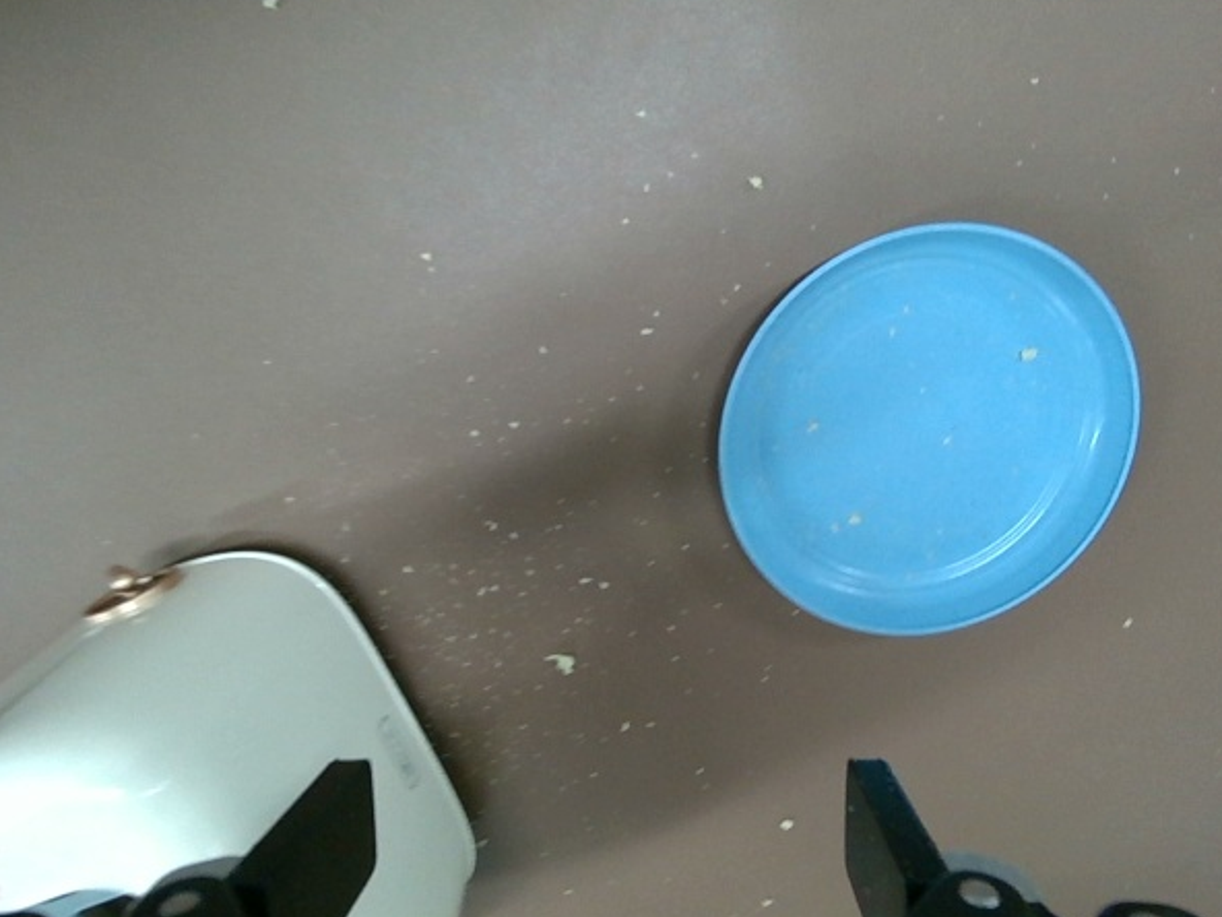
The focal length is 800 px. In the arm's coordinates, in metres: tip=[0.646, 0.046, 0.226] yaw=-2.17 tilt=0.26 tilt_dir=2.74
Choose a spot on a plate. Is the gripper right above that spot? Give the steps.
Plate: at (929, 422)
Spot straight below the gripper: (615, 442)
Gap right in the image ≈ 0.151 m
Gap up in the image ≈ 0.005 m
Image right, in the arm's axes = (cos(yaw), sin(yaw)) = (cos(-2.17), sin(-2.17)) = (-0.564, -0.826)
Image up, in the arm's axes = (-sin(yaw), cos(yaw)) = (0.826, -0.564)
Move = gap right * image right + gap up * image up = 0.151 * (-0.564, -0.826) + 0.005 * (0.826, -0.564) = (-0.081, -0.128) m
Goal = tip + move = (0.646, 0.046) + (-0.081, -0.128) = (0.565, -0.082) m
Distance to move = sqrt((-0.081)^2 + (-0.128)^2) = 0.151 m
Lined up (within 0.02 m)? 0.151 >= 0.02, so no
